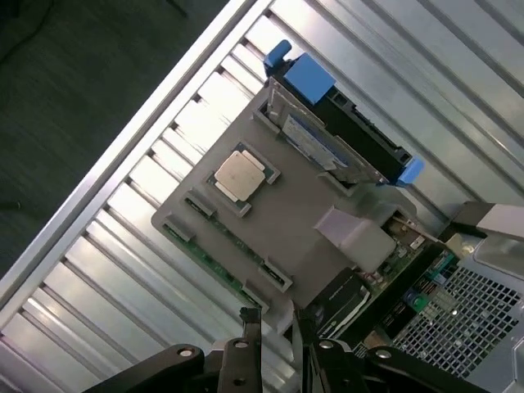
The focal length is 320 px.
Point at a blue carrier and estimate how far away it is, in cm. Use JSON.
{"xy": [327, 139], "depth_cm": 22.0}
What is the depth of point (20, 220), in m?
1.217
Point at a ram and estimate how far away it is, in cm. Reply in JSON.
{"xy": [215, 266], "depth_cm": 34.4}
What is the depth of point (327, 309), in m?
0.301
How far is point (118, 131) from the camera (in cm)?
119.6
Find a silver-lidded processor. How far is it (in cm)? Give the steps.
Position in the image: (241, 173)
Opposite edges: (223, 193), (255, 159)
Apparent size = √((255 − 223)² + (193 − 159)²) = 47 px
Real size ≈ 4.9 cm
Depth = focal length × real size / apparent size = 320 × 4.9 / 47 = 33.4 cm
